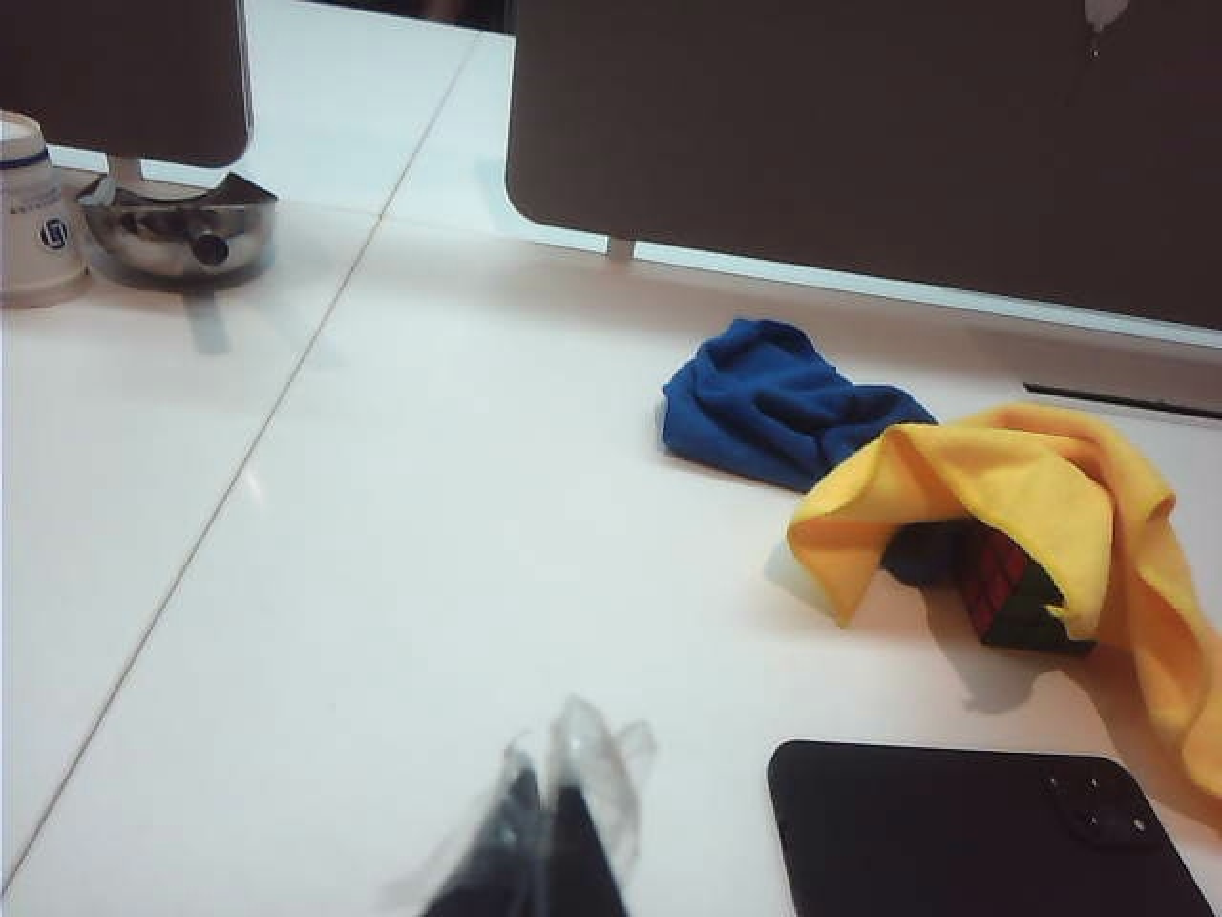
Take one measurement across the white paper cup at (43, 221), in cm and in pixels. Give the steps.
Actual size ~ 9.0 cm
Edges: (43, 140), (43, 293)
Size in pixels = 293 - 140 = 153 px
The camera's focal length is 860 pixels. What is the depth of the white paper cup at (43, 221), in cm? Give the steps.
Distance = focal length * actual size / size in pixels = 860 * 9.0 / 153 = 50.6 cm
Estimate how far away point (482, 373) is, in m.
0.562
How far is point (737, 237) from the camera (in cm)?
72.3
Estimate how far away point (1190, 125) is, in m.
0.670
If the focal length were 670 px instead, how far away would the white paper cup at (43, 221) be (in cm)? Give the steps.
Distance = focal length * actual size / size in pixels = 670 * 9.0 / 153 = 39.4 cm
